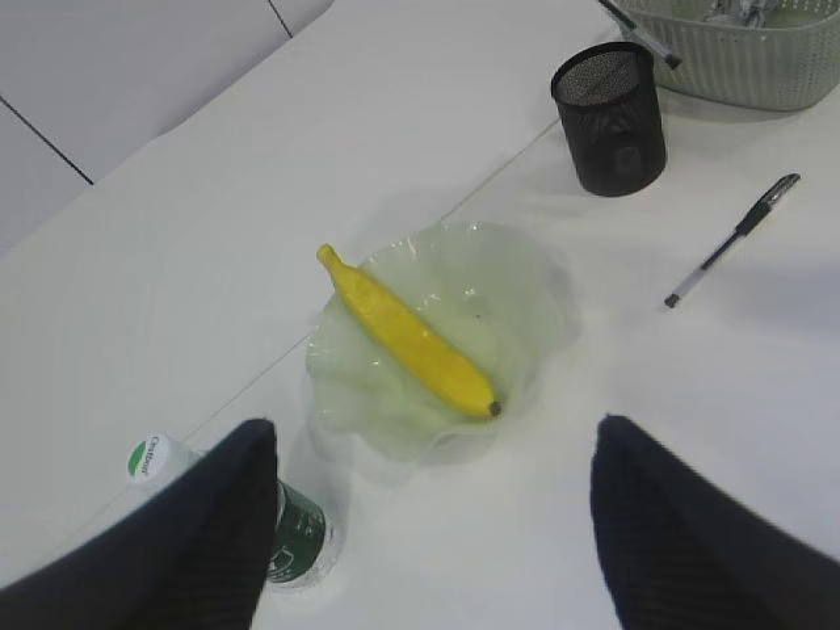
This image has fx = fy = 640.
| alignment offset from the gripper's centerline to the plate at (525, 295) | 0.081 metres to the right, 0.119 metres down. |
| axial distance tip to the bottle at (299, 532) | 0.251 metres. |
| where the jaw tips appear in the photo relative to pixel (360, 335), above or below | Below. |
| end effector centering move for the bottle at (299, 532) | 0.086 metres to the left, 0.235 metres down. |
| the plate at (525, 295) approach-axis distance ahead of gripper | 0.394 metres. |
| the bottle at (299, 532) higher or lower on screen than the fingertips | Lower. |
